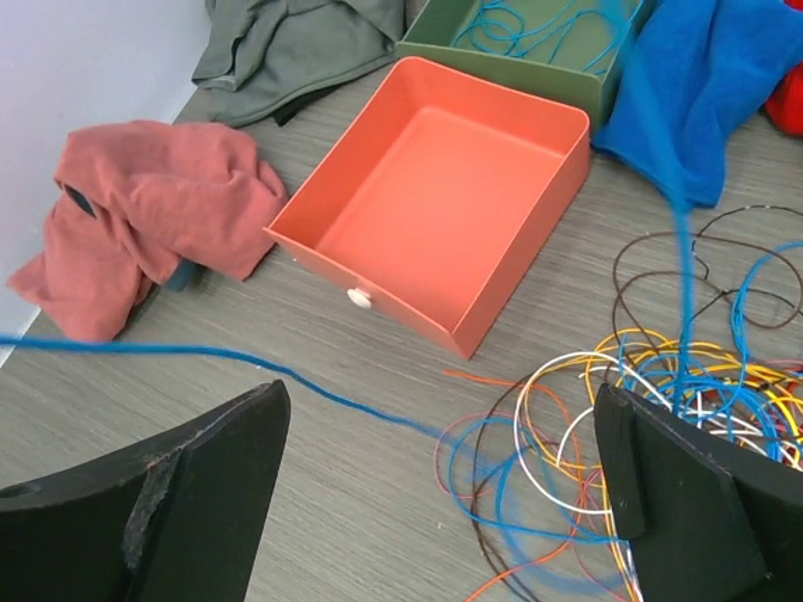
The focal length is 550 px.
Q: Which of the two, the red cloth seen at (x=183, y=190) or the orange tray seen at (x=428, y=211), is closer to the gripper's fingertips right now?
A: the orange tray
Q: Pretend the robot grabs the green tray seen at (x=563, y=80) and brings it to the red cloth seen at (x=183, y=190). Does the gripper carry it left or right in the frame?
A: left
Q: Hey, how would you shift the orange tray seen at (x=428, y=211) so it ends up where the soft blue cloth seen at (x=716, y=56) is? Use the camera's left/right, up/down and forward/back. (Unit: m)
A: right by 0.210 metres; up by 0.094 metres; back by 0.080 metres
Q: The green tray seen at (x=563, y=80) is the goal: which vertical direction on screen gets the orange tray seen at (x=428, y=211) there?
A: up
